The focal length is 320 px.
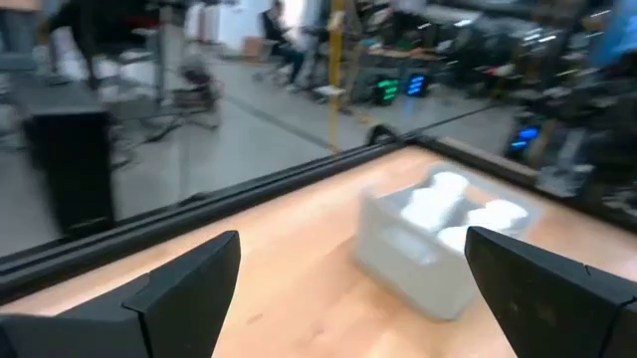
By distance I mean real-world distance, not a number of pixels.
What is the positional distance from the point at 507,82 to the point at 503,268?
20.140 feet

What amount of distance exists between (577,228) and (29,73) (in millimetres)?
2261

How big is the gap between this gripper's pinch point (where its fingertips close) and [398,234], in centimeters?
20.0

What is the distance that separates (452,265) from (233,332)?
184 mm

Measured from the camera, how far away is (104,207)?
1.447 meters

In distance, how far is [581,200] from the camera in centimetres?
61.3

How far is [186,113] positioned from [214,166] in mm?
1158

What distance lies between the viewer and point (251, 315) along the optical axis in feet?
0.844

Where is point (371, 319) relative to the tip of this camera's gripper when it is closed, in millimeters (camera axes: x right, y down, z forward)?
(34, 101, 170)

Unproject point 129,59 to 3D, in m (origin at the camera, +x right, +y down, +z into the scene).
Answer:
(-1.704, -1.098, 2.839)

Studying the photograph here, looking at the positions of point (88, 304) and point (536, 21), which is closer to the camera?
point (88, 304)

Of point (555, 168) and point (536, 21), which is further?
point (536, 21)

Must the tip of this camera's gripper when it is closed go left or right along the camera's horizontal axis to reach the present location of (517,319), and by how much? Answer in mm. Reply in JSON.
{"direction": "right", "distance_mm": 41}

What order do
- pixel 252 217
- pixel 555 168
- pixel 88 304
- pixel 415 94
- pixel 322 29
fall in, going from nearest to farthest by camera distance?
pixel 88 304 → pixel 252 217 → pixel 555 168 → pixel 322 29 → pixel 415 94

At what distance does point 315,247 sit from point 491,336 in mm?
186

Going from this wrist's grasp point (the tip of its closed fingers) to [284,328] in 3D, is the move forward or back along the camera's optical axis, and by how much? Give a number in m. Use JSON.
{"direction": "forward", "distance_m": 0.143}

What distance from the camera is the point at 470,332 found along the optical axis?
28.8 cm

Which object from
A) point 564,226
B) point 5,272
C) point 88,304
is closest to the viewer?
point 88,304

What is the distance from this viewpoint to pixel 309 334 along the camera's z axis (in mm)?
253

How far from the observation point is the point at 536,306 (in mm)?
75

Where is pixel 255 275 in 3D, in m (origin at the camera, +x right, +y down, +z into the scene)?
(-0.061, 0.087, 0.296)

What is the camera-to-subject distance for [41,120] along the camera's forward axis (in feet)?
3.859

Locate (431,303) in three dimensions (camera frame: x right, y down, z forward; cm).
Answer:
(10.1, 11.1, 29.2)

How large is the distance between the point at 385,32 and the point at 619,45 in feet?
15.493

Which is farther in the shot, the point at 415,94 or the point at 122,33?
the point at 415,94

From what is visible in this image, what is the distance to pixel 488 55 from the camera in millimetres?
5245

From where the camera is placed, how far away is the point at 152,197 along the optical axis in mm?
1820
